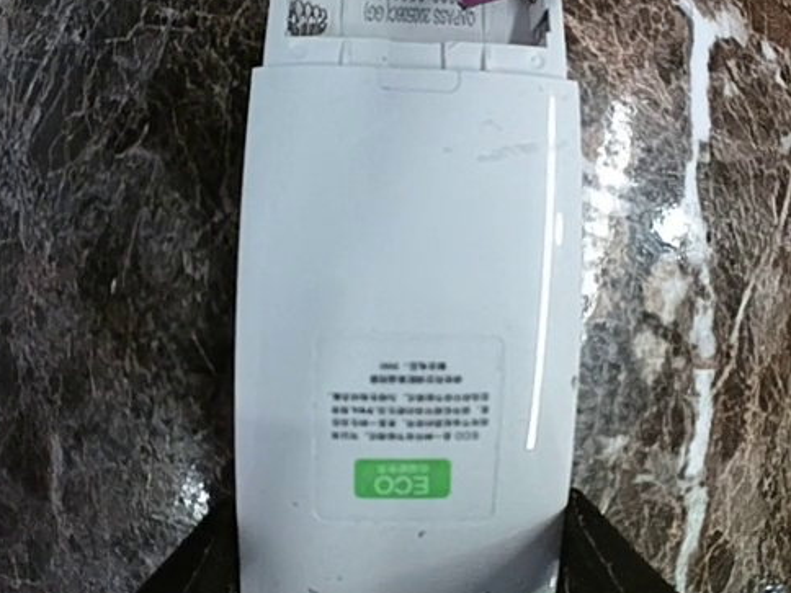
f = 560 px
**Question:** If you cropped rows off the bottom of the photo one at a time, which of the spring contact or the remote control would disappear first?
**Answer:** the remote control

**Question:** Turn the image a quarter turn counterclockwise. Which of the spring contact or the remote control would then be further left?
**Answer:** the spring contact

